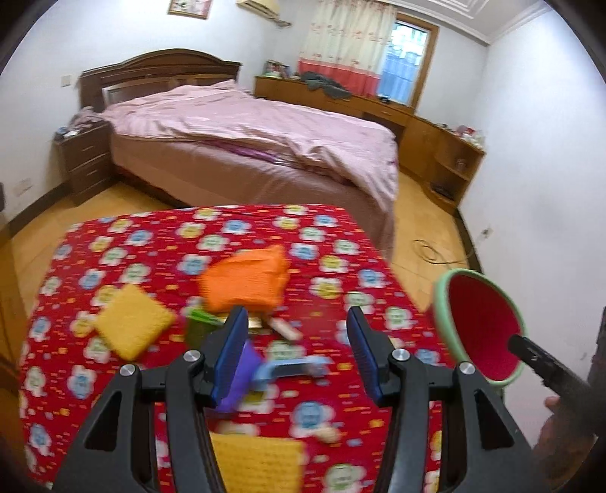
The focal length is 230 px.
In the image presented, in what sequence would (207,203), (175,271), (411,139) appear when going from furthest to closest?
(411,139) → (207,203) → (175,271)

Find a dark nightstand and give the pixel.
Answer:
(83, 156)

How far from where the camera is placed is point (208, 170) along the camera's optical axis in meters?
0.951

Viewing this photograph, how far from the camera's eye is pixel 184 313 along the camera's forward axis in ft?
0.761

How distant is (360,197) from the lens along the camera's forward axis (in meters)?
0.799

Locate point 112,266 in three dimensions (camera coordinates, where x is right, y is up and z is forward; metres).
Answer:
(-0.265, -0.022, 0.250)

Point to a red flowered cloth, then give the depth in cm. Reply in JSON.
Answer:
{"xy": [152, 243], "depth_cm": 29.8}

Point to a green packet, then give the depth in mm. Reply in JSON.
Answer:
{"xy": [201, 322], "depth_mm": 187}

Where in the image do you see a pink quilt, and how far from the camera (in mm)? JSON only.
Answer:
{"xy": [246, 125], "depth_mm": 981}

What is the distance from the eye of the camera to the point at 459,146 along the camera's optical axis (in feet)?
6.366

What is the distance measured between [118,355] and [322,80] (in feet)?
11.519

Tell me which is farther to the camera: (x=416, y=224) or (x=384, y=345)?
(x=416, y=224)

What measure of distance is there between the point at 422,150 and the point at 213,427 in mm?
3110

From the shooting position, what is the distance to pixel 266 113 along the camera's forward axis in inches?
57.29

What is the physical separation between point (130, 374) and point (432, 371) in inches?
4.41

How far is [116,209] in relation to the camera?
114.4 centimetres

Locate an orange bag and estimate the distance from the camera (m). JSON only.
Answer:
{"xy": [246, 281], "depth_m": 0.242}

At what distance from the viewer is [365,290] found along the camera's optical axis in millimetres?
312

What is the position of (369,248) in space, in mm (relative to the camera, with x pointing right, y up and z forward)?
(120, 4, 390)

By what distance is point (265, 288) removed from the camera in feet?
0.791

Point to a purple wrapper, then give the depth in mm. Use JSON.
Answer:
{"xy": [246, 364], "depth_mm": 183}

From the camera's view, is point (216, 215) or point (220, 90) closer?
point (216, 215)
